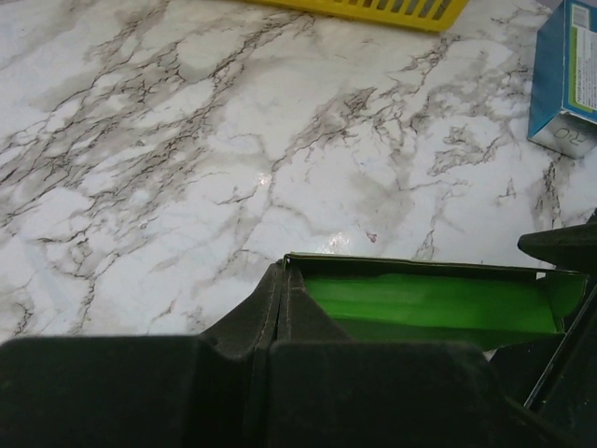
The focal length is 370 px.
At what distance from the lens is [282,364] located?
0.03 m

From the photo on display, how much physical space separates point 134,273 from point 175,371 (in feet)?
0.70

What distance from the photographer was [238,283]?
9.07 inches

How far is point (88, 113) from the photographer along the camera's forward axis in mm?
276

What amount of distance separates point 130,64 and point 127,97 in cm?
3.8

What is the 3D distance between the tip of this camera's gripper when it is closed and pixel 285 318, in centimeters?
5.9

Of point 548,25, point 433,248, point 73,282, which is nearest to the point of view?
point 73,282

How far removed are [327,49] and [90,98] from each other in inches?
8.37

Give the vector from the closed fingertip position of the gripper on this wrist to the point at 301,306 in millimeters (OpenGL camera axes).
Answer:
(7, -2, 51)

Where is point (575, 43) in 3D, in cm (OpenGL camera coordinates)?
(25.9, 17.5, -34.2)

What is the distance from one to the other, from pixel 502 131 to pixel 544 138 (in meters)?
0.03

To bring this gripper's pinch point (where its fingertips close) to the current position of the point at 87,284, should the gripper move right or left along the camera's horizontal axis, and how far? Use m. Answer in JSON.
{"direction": "left", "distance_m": 0.122}

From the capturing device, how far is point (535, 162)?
1.040ft

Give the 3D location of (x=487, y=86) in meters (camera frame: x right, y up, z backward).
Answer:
(0.184, 0.140, -0.357)

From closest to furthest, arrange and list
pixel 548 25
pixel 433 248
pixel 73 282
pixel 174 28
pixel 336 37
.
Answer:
pixel 73 282 < pixel 433 248 < pixel 174 28 < pixel 336 37 < pixel 548 25

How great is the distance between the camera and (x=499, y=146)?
320 mm

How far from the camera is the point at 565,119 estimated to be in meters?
0.30

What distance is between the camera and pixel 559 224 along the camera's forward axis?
0.946ft

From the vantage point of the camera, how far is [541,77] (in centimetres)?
35.3

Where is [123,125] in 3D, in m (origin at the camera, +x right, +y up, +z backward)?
(-0.134, 0.078, -0.275)

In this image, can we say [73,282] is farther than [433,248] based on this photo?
No

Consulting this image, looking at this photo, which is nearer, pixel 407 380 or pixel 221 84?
pixel 407 380

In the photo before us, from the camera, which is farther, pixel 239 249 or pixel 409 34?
pixel 409 34

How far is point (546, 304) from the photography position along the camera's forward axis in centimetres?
15.8

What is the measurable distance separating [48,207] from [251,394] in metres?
0.24

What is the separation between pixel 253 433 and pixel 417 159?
273 mm

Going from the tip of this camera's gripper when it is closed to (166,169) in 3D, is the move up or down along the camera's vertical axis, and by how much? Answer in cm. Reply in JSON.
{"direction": "up", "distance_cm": 6.1}
